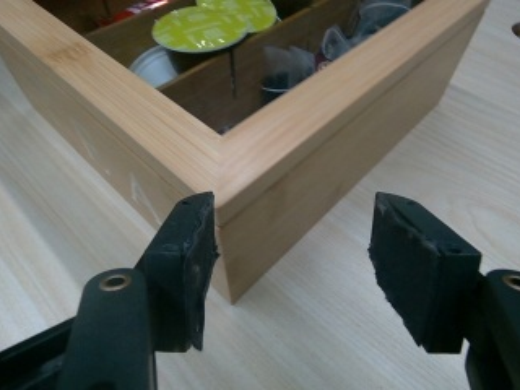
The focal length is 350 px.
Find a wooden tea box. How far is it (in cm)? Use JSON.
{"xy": [187, 138], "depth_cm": 13.2}
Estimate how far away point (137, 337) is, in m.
0.052
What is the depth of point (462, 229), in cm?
21.1
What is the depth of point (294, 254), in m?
0.200
